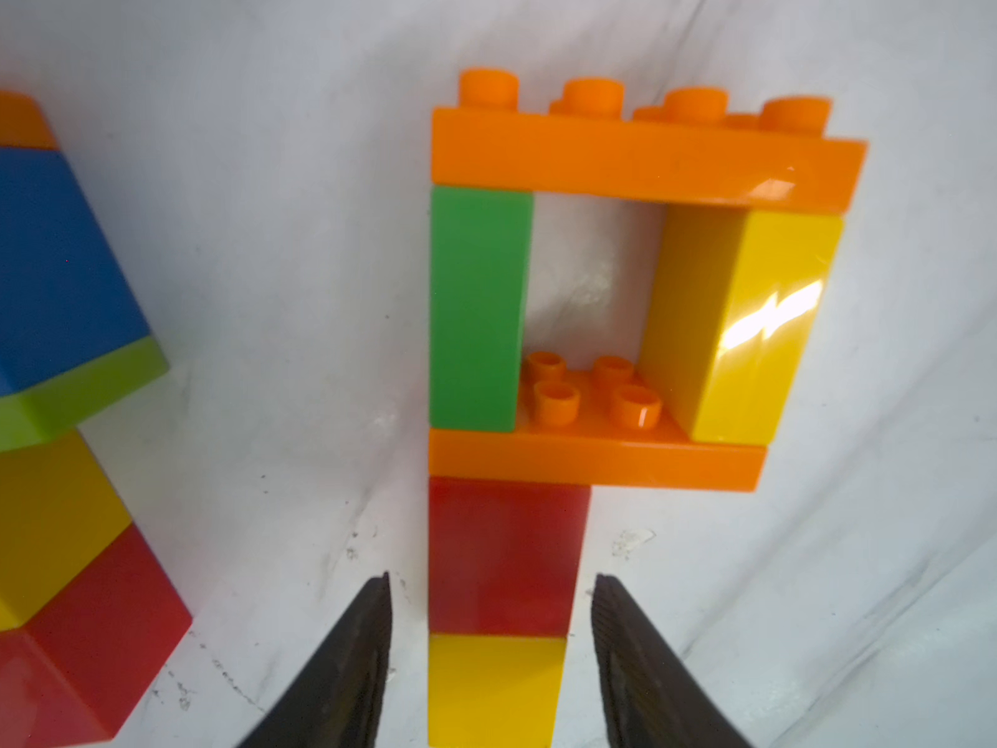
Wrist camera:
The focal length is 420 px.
Question: Determine whether the orange brick @ (593, 450) is positioned to the right of the gripper in the frame.
[A] No [B] Yes
Answer: B

Question: The green plastic brick @ (23, 419) is on the left or the right of the end effector?
[A] left [B] right
Answer: A

Question: Straight-line distance, gripper fingertips to the yellow brick @ (493, 676)?
[A] 4.0 cm [B] 1.9 cm
Answer: B

Question: Identify whether the end effector should move up or down in the wrist image to point at the green plastic brick @ (23, 419).
[A] down [B] up
Answer: B

